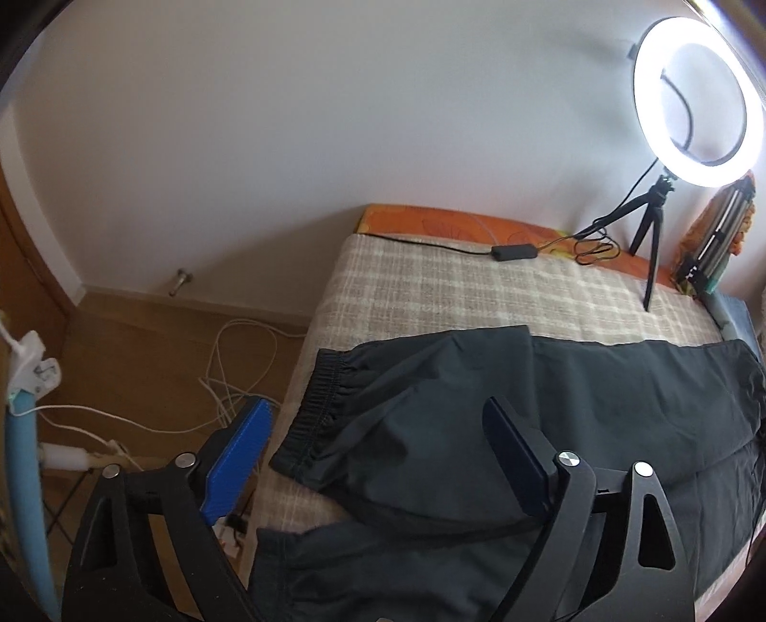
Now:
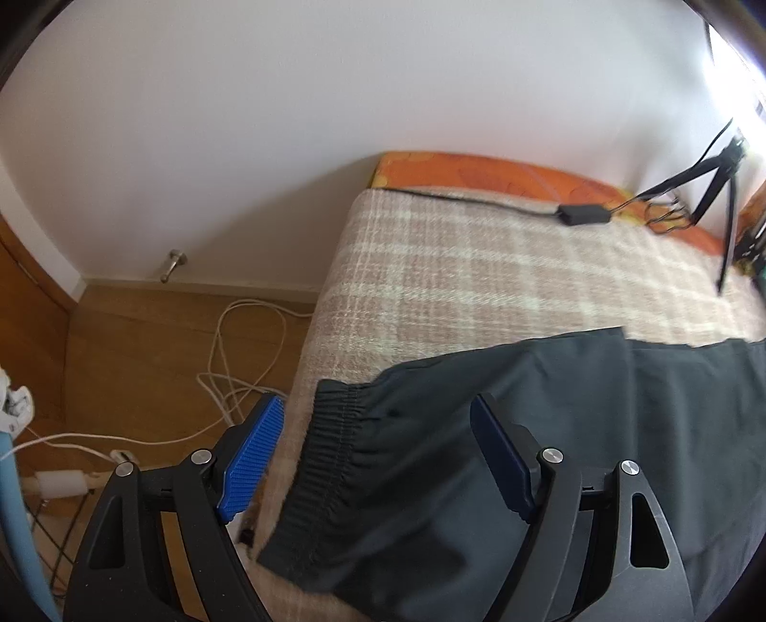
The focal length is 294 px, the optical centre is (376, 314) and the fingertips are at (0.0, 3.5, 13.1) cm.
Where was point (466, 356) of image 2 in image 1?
[410, 339]
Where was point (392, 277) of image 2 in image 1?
[367, 293]
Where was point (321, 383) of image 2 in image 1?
[320, 351]
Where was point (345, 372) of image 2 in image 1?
[335, 347]
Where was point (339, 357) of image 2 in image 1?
[331, 338]
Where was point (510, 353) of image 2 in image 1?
[437, 336]
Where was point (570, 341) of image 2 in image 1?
[481, 332]
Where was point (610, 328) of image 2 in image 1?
[516, 325]
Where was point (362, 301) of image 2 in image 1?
[347, 306]
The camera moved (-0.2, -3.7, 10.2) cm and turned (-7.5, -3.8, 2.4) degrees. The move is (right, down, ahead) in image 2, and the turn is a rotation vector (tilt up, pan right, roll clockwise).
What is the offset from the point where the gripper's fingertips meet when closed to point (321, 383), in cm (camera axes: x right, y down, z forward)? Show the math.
Match in image 1: (320, 351)
Lens distortion: small
With the camera's turn undone = (320, 351) rotated by (7.5, 3.8, -2.4) degrees = (341, 314)
Disparity in y = 314 - 383 = -69 px
Pixels from centre = 314 - 314 = 0 px
Depth = (focal length * move down - pixels from centre * move ahead) / disparity = (294 * (-3.7) - 0 * 10.2) / (-69) = (-1087.8 - 0) / (-69) = -1087.8 / (-69) = 15.8 cm
Right of the camera = (x - centre x) * depth / focal length = (321 - 376) * 15.8 / 294 = -3.0 cm
Down from the camera = (y - centre y) * depth / focal length = (383 - 314) * 15.8 / 294 = 3.7 cm
Offset = (right, down, depth) - fingertips = (-3.0, 3.7, 15.8) - (0.0, 3.5, 13.1) = (-3.0, 0.2, 2.7) cm
Between the fingers? no
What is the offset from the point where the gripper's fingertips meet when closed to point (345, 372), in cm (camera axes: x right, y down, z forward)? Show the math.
Match in image 1: (335, 347)
Lens distortion: small
With the camera's turn undone = (335, 347) rotated by (7.5, 3.8, -2.4) degrees = (356, 310)
Disparity in y = 310 - 372 = -62 px
Pixels from centre = 310 - 314 = -4 px
Depth = (focal length * move down - pixels from centre * move ahead) / disparity = (294 * (-3.7) - (-4) * 10.2) / (-62) = (-1087.8 - (-40.8)) / (-62) = -1047 / (-62) = 16.9 cm
Right of the camera = (x - centre x) * depth / focal length = (345 - 376) * 16.9 / 294 = -1.8 cm
Down from the camera = (y - centre y) * depth / focal length = (372 - 314) * 16.9 / 294 = 3.3 cm
Offset = (right, down, depth) - fingertips = (-1.8, 3.3, 16.9) - (0.0, 3.5, 13.1) = (-1.8, -0.2, 3.8) cm
Between the fingers? no
